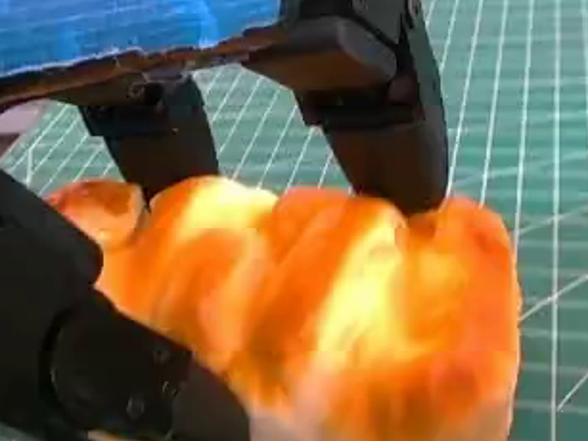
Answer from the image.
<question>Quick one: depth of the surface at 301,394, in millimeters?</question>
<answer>About 139 mm from the camera.</answer>
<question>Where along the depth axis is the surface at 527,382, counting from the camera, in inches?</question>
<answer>It's roughly 6.5 in from the lens.</answer>
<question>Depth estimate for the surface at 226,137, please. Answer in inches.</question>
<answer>Somewhere near 10.4 in.</answer>
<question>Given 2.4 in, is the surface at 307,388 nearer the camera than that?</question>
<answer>No</answer>
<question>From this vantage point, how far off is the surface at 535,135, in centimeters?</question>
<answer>Roughly 23.1 cm.</answer>
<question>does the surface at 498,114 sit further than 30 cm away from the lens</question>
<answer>No</answer>
